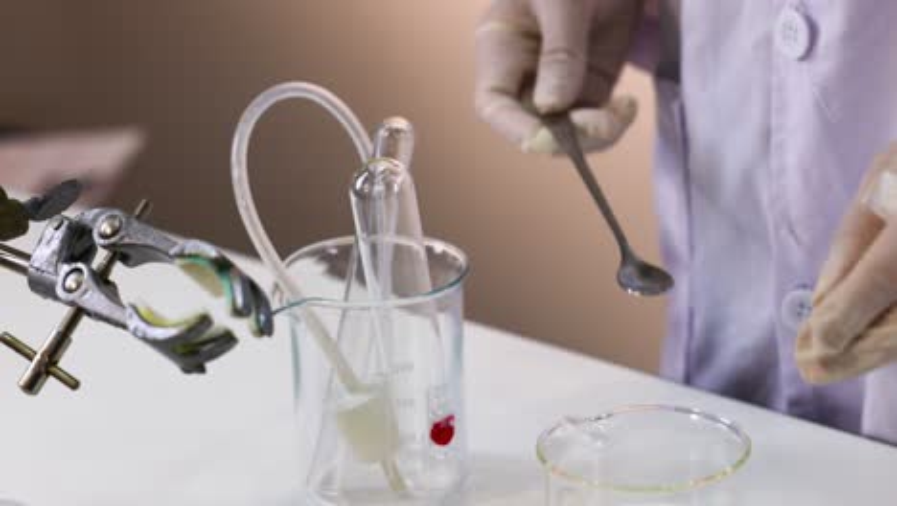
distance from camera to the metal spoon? I'd say 96.4 centimeters.
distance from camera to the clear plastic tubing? I'd say 82.6 centimeters.
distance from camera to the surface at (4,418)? I'd say 94.2 centimeters.
